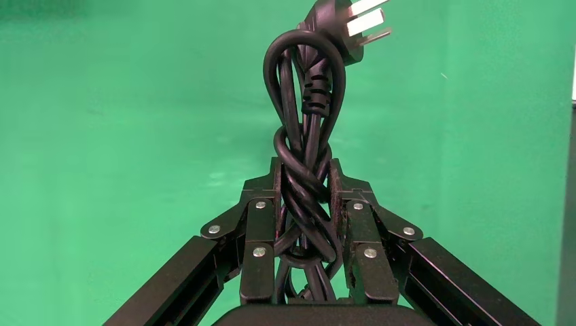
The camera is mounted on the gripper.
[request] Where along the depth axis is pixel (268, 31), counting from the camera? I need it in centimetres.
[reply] About 26.7 cm.
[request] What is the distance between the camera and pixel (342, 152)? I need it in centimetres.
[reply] Estimated at 28.7 cm.
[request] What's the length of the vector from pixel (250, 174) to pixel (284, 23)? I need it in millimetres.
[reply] Somewhere around 142 mm.
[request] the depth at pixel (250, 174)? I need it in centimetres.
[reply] About 28.3 cm.
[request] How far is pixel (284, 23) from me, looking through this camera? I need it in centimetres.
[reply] I'd say 26.6 cm.
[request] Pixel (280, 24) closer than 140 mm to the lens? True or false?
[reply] false
